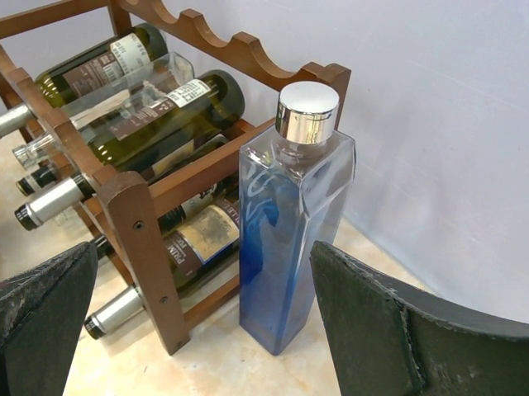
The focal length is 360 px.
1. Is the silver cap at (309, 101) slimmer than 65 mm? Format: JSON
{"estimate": true}
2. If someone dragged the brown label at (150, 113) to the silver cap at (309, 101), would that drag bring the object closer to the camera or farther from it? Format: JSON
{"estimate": "closer"}
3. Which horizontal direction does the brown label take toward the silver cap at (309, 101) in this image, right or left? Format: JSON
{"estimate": "right"}
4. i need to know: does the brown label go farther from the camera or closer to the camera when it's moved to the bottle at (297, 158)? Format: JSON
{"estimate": "closer"}
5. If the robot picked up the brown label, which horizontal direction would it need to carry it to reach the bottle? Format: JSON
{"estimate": "right"}
